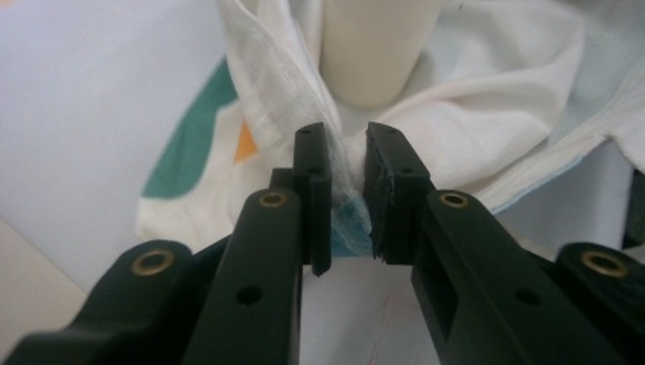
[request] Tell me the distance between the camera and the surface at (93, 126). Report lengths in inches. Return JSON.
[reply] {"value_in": 9.0}
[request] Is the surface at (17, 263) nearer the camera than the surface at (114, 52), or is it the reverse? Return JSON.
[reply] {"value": "surface at (17, 263)"}
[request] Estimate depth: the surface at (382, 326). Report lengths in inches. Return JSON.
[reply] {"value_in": 7.0}
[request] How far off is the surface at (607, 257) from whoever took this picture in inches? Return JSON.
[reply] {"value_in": 2.5}
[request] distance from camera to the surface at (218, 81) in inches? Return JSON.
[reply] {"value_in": 9.2}
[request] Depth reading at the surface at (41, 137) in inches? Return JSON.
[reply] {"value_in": 8.7}
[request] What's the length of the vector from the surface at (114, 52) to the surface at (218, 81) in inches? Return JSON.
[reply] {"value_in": 4.0}
